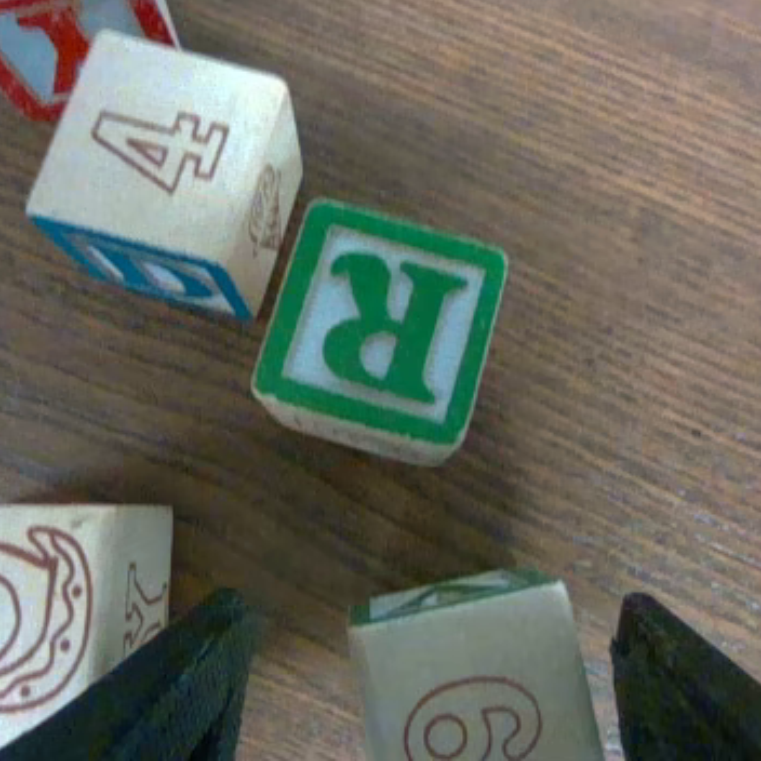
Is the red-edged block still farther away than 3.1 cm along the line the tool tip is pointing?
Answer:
Yes.
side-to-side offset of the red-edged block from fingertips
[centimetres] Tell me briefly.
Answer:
From here, 6.4 cm to the left.
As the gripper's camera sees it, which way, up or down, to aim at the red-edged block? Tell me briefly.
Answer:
The gripper should go up.
